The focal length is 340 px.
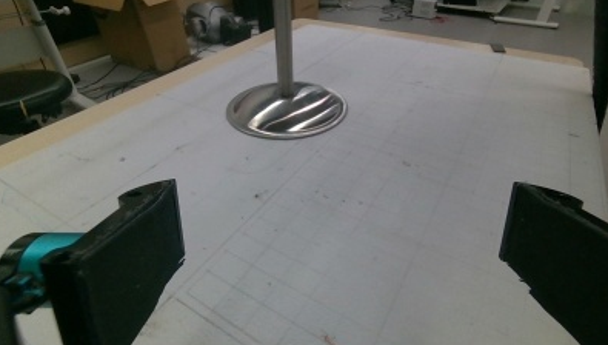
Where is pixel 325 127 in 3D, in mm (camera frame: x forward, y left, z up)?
(375, -24, 51)

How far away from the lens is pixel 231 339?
0.193 m

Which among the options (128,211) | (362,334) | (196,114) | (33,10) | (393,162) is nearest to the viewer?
(128,211)

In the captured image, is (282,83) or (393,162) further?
(282,83)

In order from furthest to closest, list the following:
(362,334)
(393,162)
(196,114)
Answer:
(196,114), (393,162), (362,334)

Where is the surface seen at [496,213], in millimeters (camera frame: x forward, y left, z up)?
(269, -157, -33)

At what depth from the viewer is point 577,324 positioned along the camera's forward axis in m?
0.069

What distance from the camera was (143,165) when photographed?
0.330 metres

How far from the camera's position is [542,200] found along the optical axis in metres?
0.080

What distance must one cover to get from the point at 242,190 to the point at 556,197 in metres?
0.248

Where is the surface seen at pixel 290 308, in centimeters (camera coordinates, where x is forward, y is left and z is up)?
(20.8, 0.9, -8.5)

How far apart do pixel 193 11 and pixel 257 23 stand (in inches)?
19.55

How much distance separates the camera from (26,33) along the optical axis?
154.0 cm

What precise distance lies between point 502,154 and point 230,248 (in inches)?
10.97

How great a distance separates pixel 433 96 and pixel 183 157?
31.9 cm

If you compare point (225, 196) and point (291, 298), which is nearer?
point (291, 298)

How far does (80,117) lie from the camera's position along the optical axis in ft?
1.346

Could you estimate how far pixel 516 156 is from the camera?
1.085ft

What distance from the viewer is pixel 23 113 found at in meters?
0.927

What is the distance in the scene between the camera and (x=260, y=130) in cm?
37.0

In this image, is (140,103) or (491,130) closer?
(491,130)

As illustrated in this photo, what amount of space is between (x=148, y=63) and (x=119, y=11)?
319mm

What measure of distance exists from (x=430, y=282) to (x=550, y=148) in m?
0.232
